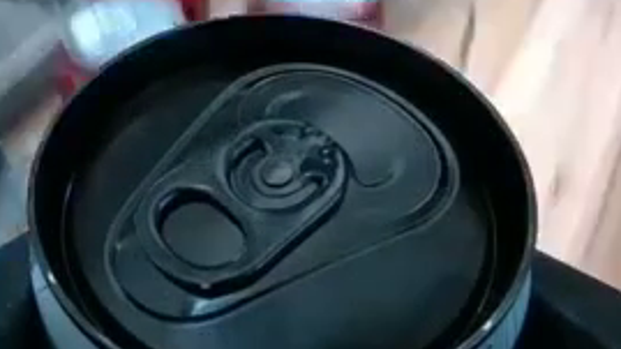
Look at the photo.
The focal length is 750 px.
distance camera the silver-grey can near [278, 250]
Roughly 83 mm
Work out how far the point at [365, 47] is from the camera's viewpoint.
Roughly 101 mm
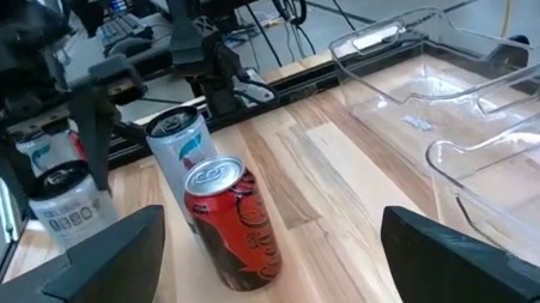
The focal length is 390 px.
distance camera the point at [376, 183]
Roughly 457 mm
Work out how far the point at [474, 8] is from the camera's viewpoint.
Roughly 3199 mm
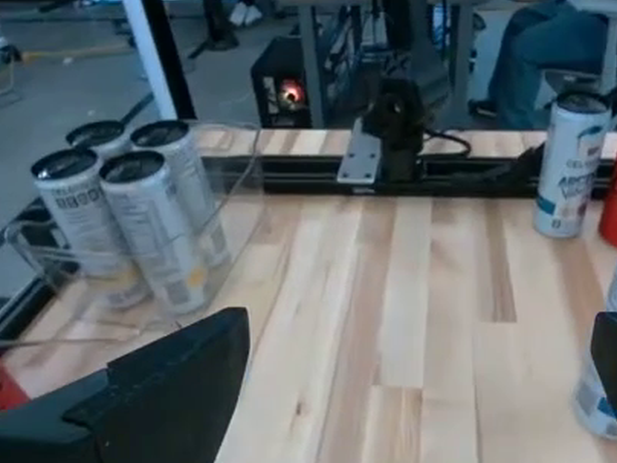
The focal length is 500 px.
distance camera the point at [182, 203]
Roughly 480 mm
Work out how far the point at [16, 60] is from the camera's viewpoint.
Roughly 4110 mm
